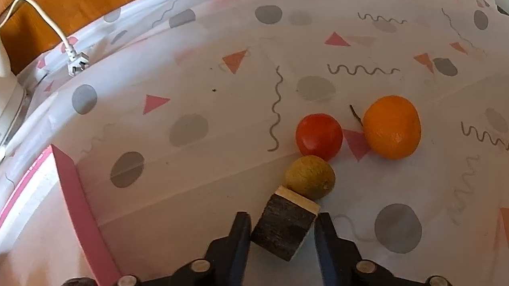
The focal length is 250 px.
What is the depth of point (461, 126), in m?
0.165
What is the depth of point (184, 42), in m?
0.222
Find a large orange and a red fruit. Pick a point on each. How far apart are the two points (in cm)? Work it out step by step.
Large orange: at (391, 123), depth: about 13.2 cm
Red fruit: at (320, 136), depth: about 14.1 cm
Offset across the image: about 4.2 cm
Depth offset = 14.1 - 13.2 = 0.9 cm
Straight-line distance = sqrt(offset across the image^2 + depth offset^2) = sqrt(4.2^2 + 0.9^2) = 4.3 cm
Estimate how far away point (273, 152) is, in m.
0.158
